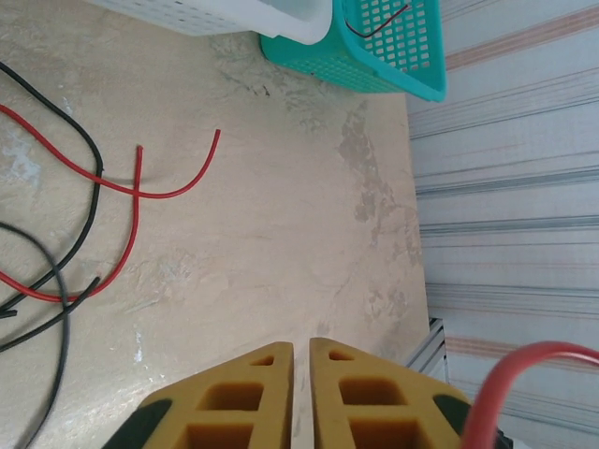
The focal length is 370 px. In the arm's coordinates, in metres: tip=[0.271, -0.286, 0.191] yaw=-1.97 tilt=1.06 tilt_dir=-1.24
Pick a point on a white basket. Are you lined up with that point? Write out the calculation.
White basket: at (302, 21)
Going straight down, the gripper lands at: (46, 314)
Gap right in the picture ≈ 0.085 m
Gap up in the picture ≈ 0.180 m
Picture right, in the arm's axes = (cos(yaw), sin(yaw)) = (cos(-1.97), sin(-1.97)) = (-0.389, -0.921)
Picture up, in the arm's axes = (-sin(yaw), cos(yaw)) = (0.921, -0.389)
Move = gap right · picture right + gap up · picture up = 0.085 · (-0.389, -0.921) + 0.180 · (0.921, -0.389) = (0.133, -0.148) m
Goal = tip + move = (0.271, -0.286) + (0.133, -0.148) = (0.404, -0.434) m
Distance to move = √(0.133² + (-0.148)²) = 0.199 m
Lined up (within 0.02 m)? 0.199 ≥ 0.02, so no
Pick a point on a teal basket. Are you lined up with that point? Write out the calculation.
Teal basket: at (346, 58)
Going straight down, the gripper lands at: (46, 314)
Gap right in the picture ≈ 0.150 m
Gap up in the picture ≈ 0.192 m
Picture right, in the arm's axes = (cos(yaw), sin(yaw)) = (cos(-1.97), sin(-1.97)) = (-0.389, -0.921)
Picture up, in the arm's axes = (-sin(yaw), cos(yaw)) = (0.921, -0.389)
Move = gap right · picture right + gap up · picture up = 0.150 · (-0.389, -0.921) + 0.192 · (0.921, -0.389) = (0.118, -0.213) m
Goal = tip + move = (0.271, -0.286) + (0.118, -0.213) = (0.389, -0.499) m
Distance to move = √(0.118² + (-0.213)²) = 0.244 m
Lined up (within 0.02 m)? 0.244 ≥ 0.02, so no
